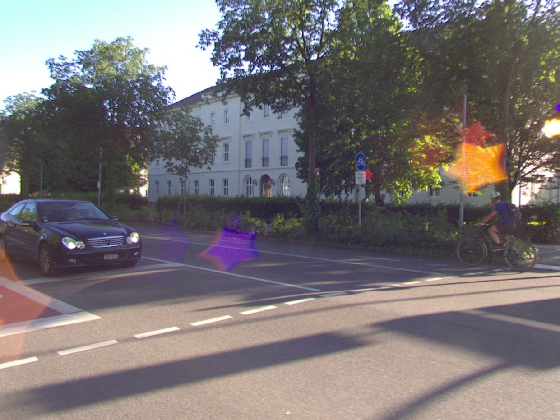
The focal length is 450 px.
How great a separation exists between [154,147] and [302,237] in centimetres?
1454

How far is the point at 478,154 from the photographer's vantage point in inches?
719

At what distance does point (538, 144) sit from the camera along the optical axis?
17.2 metres

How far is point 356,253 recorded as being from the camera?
13.4 meters

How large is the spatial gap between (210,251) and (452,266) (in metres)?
6.41

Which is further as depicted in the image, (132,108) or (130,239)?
(132,108)

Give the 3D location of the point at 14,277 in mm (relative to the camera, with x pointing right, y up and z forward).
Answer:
(-4887, -1195, 8555)

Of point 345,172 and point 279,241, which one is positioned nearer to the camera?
point 279,241

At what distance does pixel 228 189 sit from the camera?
52217mm

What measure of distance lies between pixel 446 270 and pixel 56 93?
76.6 feet

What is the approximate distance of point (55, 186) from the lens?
166 feet

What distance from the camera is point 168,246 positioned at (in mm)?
14147

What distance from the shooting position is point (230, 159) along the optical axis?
5194 cm

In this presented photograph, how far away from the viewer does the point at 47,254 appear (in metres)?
8.33

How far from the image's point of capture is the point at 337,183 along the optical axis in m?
26.5

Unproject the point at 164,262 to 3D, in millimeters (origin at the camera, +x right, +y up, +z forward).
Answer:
(-2502, -1102, 9975)

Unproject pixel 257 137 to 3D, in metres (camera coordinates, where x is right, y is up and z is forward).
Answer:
(-2.42, 7.69, 48.87)

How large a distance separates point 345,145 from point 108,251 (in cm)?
1716

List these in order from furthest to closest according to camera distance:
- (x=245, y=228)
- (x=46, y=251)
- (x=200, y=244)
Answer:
(x=245, y=228) > (x=200, y=244) > (x=46, y=251)

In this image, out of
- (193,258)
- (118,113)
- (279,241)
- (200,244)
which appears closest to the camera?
(193,258)

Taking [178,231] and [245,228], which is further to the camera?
[178,231]

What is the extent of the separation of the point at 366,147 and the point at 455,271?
1342 centimetres

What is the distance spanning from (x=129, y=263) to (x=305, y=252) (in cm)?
526
